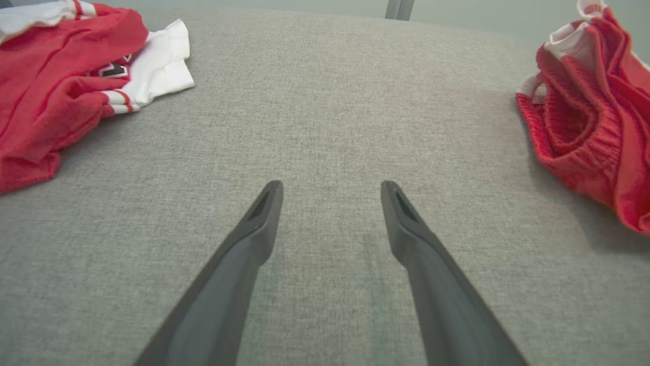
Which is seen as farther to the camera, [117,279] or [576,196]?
[576,196]

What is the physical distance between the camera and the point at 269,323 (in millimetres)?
105

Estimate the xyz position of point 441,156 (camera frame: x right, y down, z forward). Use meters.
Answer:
(0.077, -0.012, 0.163)

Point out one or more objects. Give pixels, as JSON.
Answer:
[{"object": "garment", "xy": [583, 126]}]

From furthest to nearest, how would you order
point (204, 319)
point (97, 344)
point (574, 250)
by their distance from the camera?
point (574, 250) > point (97, 344) > point (204, 319)

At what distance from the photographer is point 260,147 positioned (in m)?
0.16

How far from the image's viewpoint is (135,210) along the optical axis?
12.8 centimetres

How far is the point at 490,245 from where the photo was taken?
13.0cm

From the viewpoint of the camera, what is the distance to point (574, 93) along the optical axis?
153 mm

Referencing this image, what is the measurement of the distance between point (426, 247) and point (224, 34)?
288 mm

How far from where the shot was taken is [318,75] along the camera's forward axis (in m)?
0.21

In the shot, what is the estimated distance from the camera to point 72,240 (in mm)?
117

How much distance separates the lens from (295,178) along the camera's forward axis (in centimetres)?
14.6

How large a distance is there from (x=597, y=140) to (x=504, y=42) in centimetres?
26.3

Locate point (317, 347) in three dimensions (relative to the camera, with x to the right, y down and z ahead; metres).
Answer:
(-0.003, 0.073, 0.102)

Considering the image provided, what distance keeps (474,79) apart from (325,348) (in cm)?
24.8

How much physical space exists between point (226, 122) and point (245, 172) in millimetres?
46

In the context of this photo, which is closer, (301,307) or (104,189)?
(301,307)
